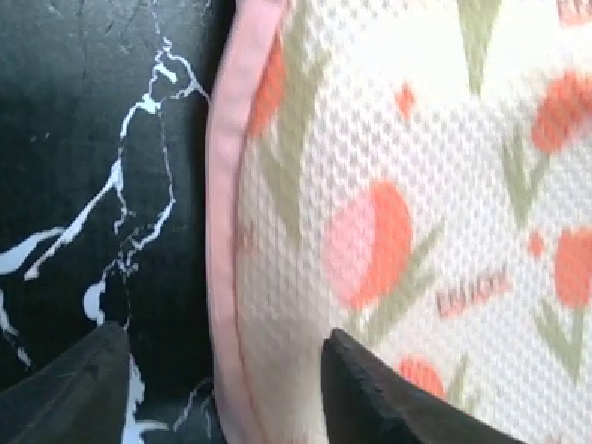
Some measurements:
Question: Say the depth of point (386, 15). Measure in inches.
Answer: I'd estimate 5.8 inches.

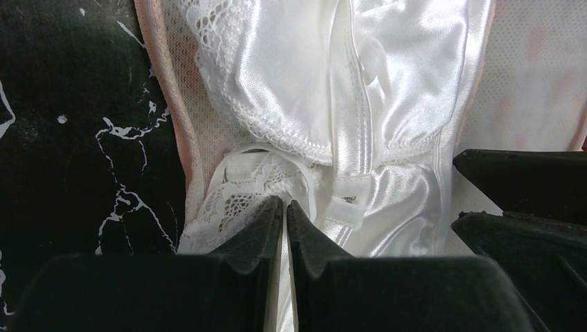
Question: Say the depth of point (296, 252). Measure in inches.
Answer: I'd estimate 3.2 inches.

